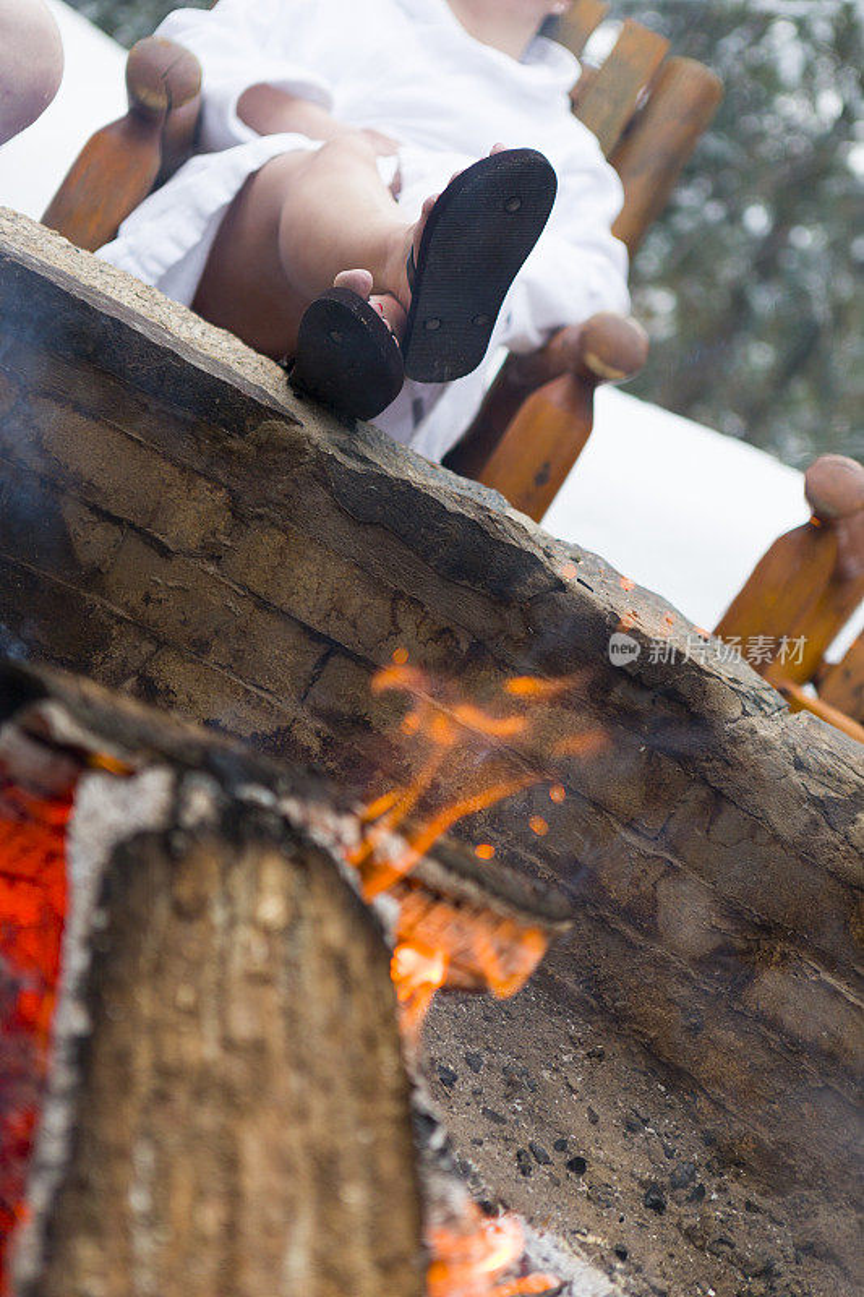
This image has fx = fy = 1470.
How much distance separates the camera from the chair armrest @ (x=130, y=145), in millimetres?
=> ~1789 mm.
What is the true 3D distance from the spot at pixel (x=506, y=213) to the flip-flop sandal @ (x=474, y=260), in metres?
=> ~0.056 m.
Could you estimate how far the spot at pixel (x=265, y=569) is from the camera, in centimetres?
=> ~155.6 cm.
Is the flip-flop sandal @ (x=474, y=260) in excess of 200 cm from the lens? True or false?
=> False.
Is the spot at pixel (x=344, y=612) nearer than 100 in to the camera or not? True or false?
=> True.
